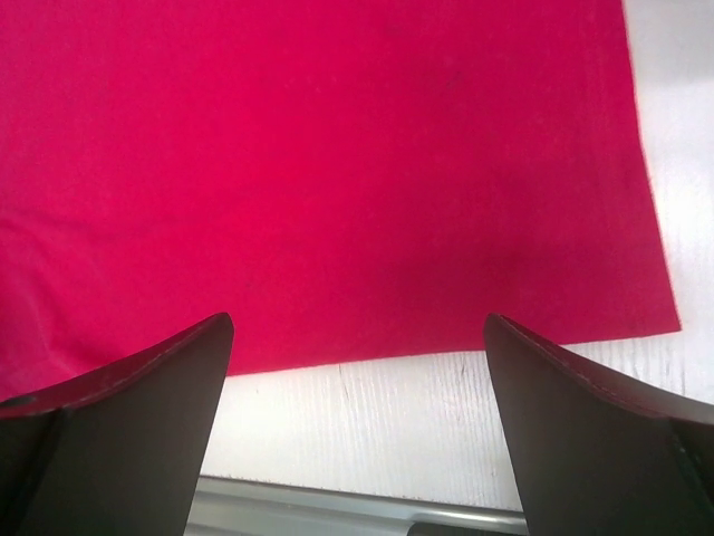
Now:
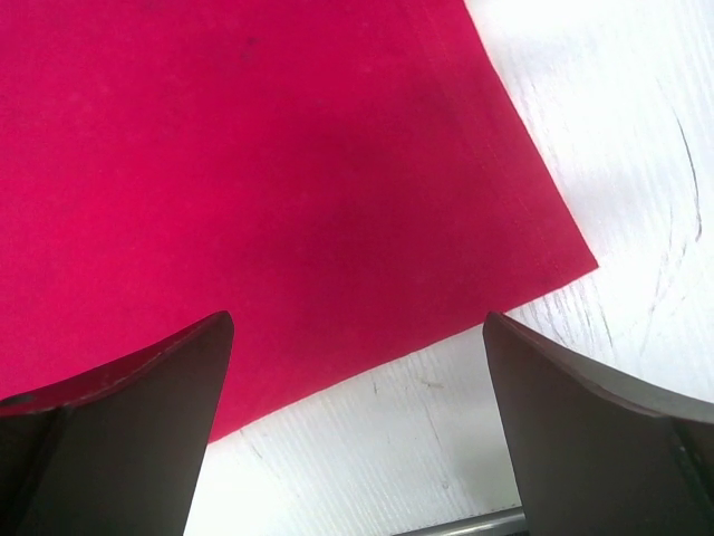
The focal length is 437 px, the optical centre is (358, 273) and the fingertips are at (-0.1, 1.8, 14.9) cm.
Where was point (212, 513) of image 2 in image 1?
[291, 429]
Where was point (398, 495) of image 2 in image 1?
[454, 469]
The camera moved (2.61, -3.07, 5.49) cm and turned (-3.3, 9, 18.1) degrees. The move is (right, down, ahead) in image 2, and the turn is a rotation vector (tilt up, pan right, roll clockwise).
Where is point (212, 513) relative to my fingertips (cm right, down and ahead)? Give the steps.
Same point in image 1: (291, 429)
Lens distortion: small
With the camera's turn undone = (291, 429) rotated by (3.3, -9, -18.1) degrees = (271, 429)
Parallax in y = 429 − 513 = -84 px
Pixels from centre = 429 − 273 = 156 px
Depth = (focal length × move down − pixels from centre × move ahead) ÷ parallax = (437 × (-3.07) − 156 × 5.49) ÷ (-84) = (-1341.59 − 856.44) ÷ (-84) = -2198.03 ÷ (-84) = 26.2 cm
Right of the camera ≈ -8.9 cm
Down from the camera ≈ 14.5 cm
From the fingertips = (right, down, depth) − fingertips = (-8.9, 14.5, 26.2) − (-0.1, 1.8, 14.9) = (-8.8, 12.7, 11.3) cm
Is that point where the fingertips would close? no
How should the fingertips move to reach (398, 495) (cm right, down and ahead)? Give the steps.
Same point in image 1: (454, 469)
Lens distortion: small
With the camera's turn undone = (454, 469) rotated by (3.3, -9, -18.1) degrees = (433, 408)
Parallax in y = 408 − 495 = -87 px
Pixels from centre = 408 − 273 = 135 px
Depth = (focal length × move down − pixels from centre × move ahead) ÷ parallax = (437 × (-3.07) − 135 × 5.49) ÷ (-87) = (-1341.59 − 741.15) ÷ (-87) = -2082.74 ÷ (-87) = 23.9 cm
Right of the camera = (x − centre x) × depth ÷ focal length = (398 − 358) × 23.9 ÷ 437 = 2.2 cm
Down from the camera = (y − centre y) × depth ÷ focal length = (495 − 273) × 23.9 ÷ 437 = 12.1 cm
From the fingertips = (right, down, depth) − fingertips = (2.2, 12.1, 23.9) − (-0.1, 1.8, 14.9) = (2.3, 10.3, 9.0) cm
Is that point where the fingertips would close? no
